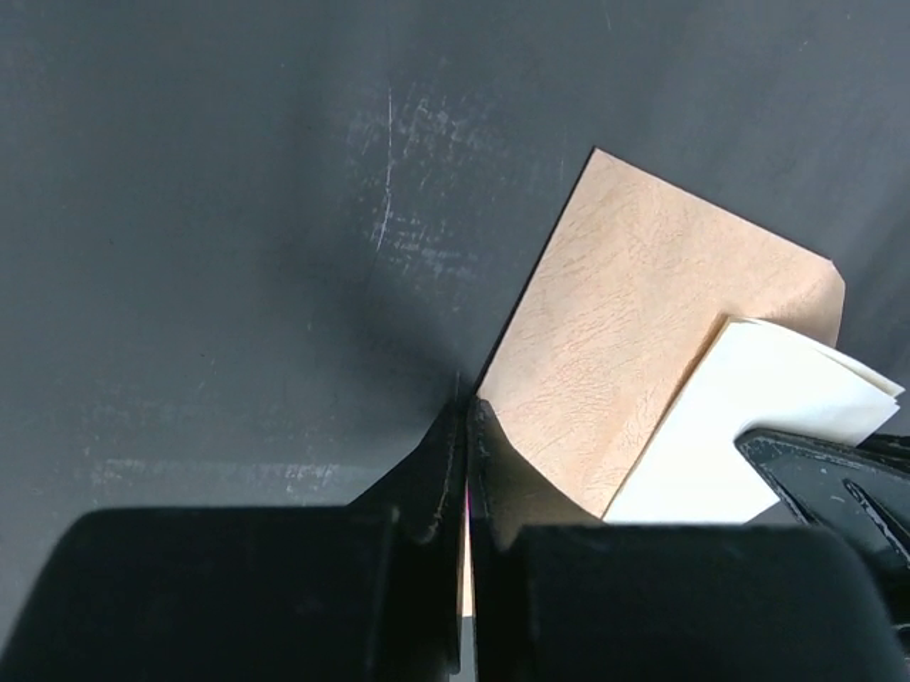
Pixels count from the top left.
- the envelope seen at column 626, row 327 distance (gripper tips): 5.2 cm
